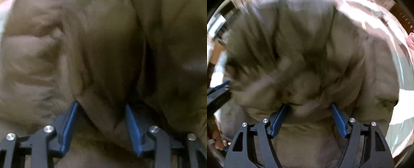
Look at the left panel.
Find the depth of the point at [131, 15]. Tell me briefly.
Maybe 0.089 metres.

Which is farther out, the large olive-brown puffer jacket at [121, 32] or the point at [33, 64]? Answer in a sentence.
It would be the point at [33, 64].

So how far is the large olive-brown puffer jacket at [121, 32] from the point at [80, 93]? Tell me briefly.
Roughly 0.063 metres in a straight line.

How far is the point at [18, 30] from where the picture was taken? Tell me briefly.
Maybe 0.163 metres.

